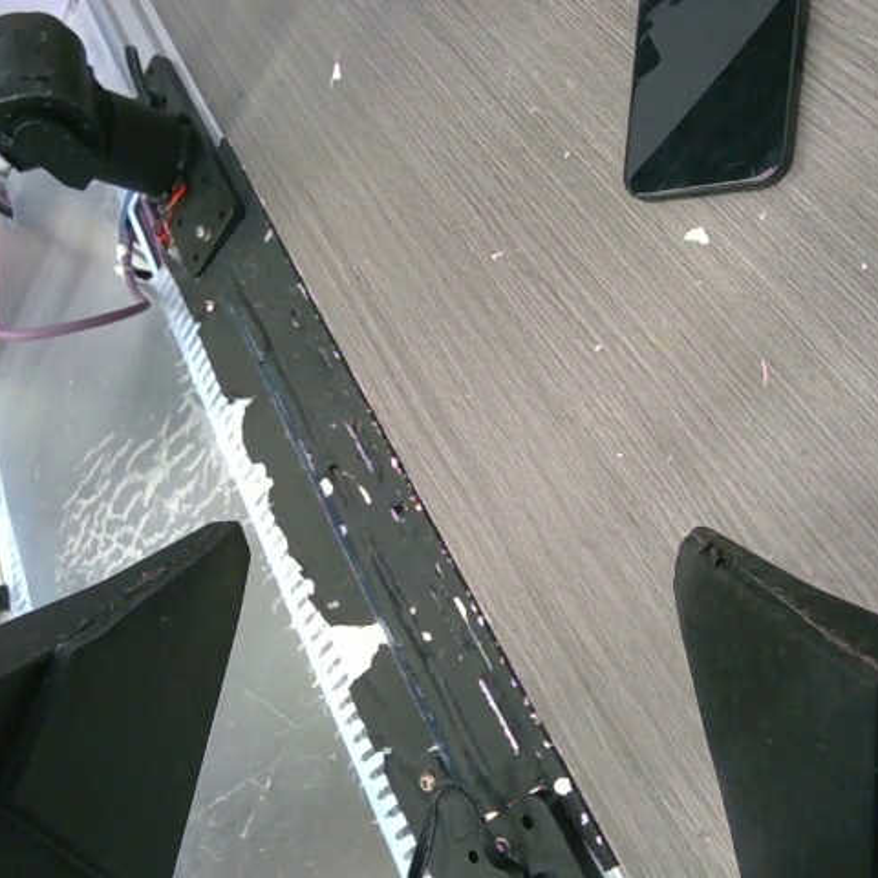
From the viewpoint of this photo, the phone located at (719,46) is 0.316 m away.
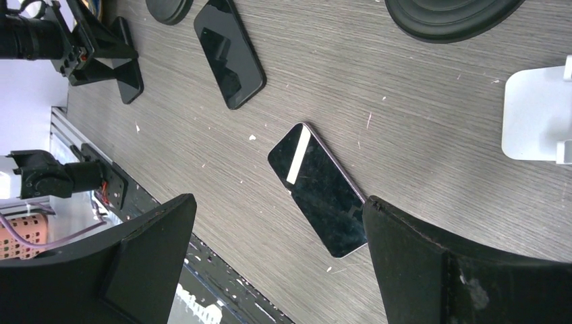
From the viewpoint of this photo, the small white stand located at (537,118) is 0.209 m away.
